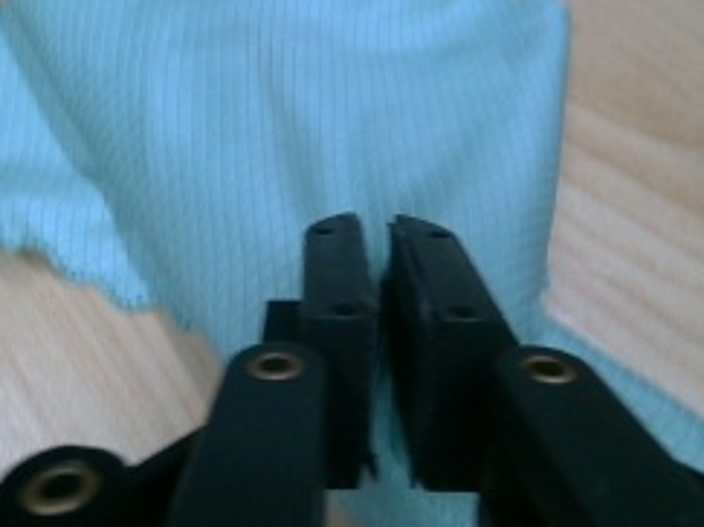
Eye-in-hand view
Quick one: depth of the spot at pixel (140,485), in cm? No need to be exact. Estimated at 6 centimetres.
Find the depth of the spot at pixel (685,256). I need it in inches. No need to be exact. 6 inches, roughly.
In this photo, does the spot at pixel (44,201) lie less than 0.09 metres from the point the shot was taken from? no
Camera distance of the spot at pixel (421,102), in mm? Maybe 149 millimetres.
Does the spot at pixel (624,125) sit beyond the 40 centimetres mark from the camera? no
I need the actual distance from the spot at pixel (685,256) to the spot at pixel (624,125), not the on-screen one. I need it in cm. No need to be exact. The distance is about 4 centimetres.
